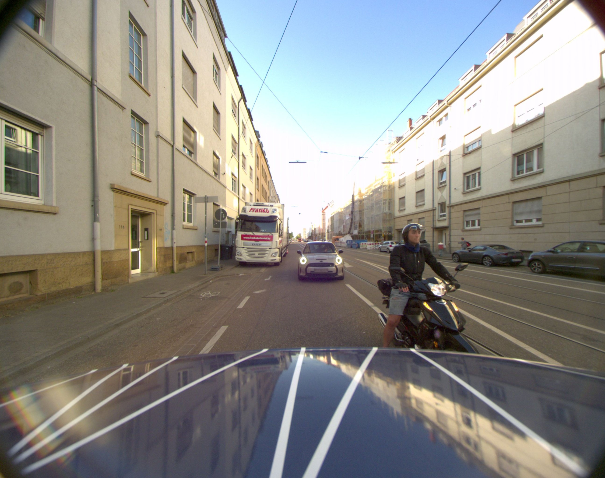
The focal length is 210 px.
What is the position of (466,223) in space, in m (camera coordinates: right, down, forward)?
(14.13, -1.57, 18.48)

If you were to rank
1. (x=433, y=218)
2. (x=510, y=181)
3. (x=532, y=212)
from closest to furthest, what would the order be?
(x=532, y=212) < (x=510, y=181) < (x=433, y=218)

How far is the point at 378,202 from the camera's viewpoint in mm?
32702

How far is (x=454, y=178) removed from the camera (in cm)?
1950

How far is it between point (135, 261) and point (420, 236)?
26.1 meters

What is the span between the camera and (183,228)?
991cm

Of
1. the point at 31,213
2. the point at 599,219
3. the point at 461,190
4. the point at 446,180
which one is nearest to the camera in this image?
the point at 31,213

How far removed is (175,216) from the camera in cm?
944

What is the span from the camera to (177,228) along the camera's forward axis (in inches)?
375

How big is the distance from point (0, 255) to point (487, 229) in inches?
909

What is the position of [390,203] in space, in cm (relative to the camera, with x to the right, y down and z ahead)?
(1254, -542, 3084)

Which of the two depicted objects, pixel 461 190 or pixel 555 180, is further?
pixel 461 190

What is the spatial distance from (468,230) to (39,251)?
2365 centimetres

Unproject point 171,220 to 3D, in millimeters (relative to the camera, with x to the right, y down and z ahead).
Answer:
(-5580, -865, 8941)

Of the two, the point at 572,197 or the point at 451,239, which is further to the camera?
the point at 451,239

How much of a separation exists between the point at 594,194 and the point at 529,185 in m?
3.15

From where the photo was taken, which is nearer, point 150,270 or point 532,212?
point 150,270

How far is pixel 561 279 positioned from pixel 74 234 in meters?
16.7

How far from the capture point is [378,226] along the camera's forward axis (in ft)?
108

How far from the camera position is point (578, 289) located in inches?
275

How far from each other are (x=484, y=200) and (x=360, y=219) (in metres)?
26.0

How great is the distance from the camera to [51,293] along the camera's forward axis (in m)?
4.57

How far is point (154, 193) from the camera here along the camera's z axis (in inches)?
318
